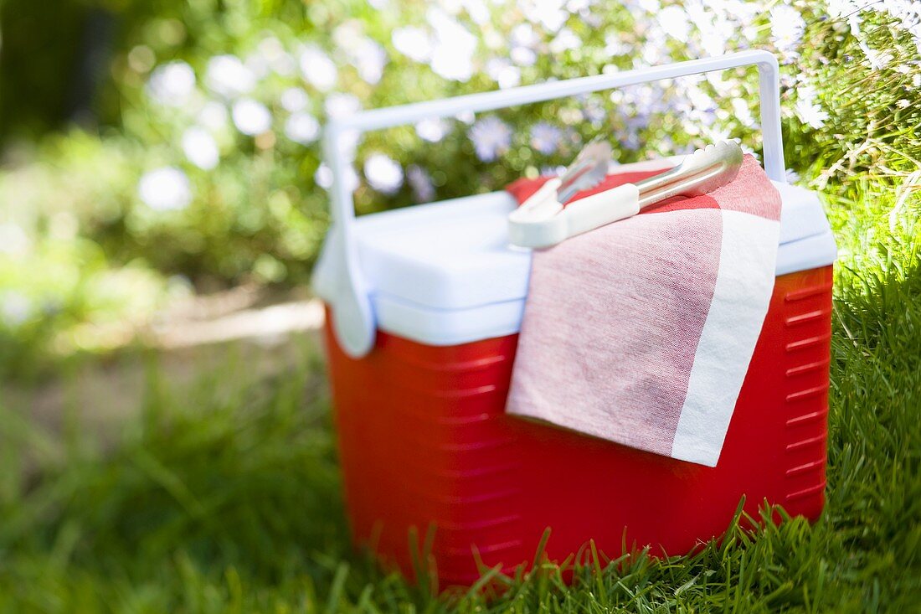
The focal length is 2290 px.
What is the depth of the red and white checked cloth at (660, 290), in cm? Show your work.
Edge pixels: (748, 153), (671, 458)
True span: about 26.8 cm
Span in the image = sqrt((748 - 671)^2 + (458 - 153)^2) = 315 px
Distance = focal length * true span / span in the image = 2290 * 26.8 / 315 = 194.8 cm
